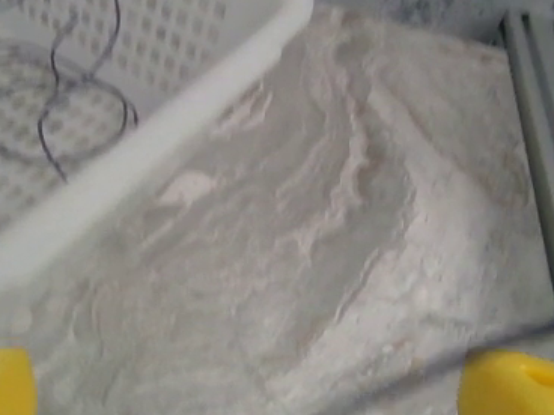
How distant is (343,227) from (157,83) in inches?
5.25

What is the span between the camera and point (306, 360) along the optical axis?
26.8cm

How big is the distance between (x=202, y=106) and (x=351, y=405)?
0.143m

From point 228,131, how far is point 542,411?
29.3 centimetres

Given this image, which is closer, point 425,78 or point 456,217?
point 456,217

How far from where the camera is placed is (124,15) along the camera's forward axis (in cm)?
32.4

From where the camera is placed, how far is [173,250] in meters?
0.290

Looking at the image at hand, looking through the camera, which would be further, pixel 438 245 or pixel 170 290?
pixel 438 245

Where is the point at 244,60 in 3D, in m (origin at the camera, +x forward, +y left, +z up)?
(0.225, 0.013, 0.057)

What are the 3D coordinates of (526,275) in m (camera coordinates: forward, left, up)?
(0.328, -0.133, -0.036)

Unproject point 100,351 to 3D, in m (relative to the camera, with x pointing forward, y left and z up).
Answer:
(0.250, 0.075, -0.061)

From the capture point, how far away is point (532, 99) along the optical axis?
0.437m

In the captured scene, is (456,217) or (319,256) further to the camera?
(456,217)

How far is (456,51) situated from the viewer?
1.511ft

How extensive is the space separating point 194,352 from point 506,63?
344 mm

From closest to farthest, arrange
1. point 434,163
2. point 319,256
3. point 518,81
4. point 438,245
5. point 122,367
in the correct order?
point 122,367, point 319,256, point 438,245, point 434,163, point 518,81

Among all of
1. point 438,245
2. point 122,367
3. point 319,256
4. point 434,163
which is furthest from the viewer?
point 434,163

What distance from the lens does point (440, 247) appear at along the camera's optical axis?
327 millimetres

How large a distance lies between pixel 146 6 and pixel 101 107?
0.209 feet

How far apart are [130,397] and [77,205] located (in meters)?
0.107

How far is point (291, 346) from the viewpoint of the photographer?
27.1 centimetres

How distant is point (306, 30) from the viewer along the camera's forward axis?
0.440 meters

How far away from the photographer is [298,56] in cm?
41.6
